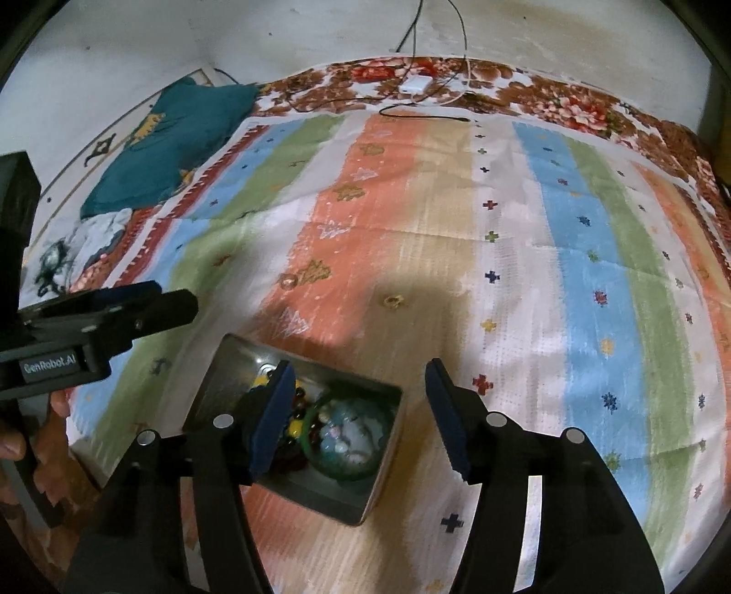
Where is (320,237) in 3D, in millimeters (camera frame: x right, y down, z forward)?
(-54, -75, 336)

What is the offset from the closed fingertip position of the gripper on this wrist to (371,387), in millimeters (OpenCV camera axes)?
(3, 20, 45)

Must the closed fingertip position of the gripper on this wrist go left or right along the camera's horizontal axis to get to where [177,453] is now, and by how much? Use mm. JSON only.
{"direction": "left", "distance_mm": 56}

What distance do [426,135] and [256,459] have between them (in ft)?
1.791

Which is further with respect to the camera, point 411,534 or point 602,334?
point 602,334

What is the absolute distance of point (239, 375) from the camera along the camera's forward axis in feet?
0.703

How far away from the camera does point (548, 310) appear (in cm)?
23.5

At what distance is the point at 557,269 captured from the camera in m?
0.255

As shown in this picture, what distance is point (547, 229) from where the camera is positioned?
28.6 centimetres

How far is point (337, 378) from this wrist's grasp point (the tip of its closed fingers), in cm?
6.2

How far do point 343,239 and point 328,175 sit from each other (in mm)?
159

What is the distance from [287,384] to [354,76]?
0.947 metres

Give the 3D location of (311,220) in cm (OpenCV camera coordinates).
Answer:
(-7.0, -10.4, 35.8)

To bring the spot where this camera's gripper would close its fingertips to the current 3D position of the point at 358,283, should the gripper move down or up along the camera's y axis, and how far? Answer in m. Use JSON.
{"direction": "up", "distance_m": 0.053}

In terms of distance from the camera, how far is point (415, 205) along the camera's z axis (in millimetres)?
343

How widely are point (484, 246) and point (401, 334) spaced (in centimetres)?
14.0

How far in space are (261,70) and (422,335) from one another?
1.179m

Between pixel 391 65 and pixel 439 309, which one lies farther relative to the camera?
pixel 391 65

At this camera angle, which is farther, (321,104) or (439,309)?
(321,104)

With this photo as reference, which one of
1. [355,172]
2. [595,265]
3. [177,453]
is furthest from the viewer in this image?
[355,172]

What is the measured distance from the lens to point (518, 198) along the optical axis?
0.321 meters

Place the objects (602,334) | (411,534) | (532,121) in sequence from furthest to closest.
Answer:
1. (532,121)
2. (602,334)
3. (411,534)

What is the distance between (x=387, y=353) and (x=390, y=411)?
2.28 inches

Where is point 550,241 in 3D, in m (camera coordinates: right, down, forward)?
(0.221, -0.069, 0.275)

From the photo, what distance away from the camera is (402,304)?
26.9 centimetres

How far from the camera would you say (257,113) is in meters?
0.676

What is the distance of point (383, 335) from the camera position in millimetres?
253
